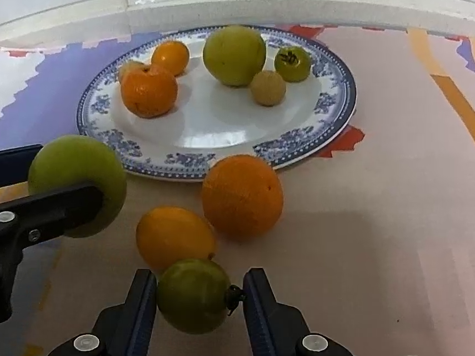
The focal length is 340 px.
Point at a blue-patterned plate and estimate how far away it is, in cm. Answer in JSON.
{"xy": [214, 121], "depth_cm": 23.8}
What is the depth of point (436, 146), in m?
0.198
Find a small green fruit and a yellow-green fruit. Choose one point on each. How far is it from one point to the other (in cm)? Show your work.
Small green fruit: at (291, 60), depth ≈ 24.7 cm
Yellow-green fruit: at (236, 48), depth ≈ 23.9 cm
Offset across the image ≈ 4.5 cm
Depth offset = 24.7 - 23.9 = 0.8 cm
Distance = sqrt(offset across the image^2 + depth offset^2) = sqrt(4.5^2 + 0.8^2) = 4.6 cm
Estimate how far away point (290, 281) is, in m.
0.153
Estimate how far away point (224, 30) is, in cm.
24.5
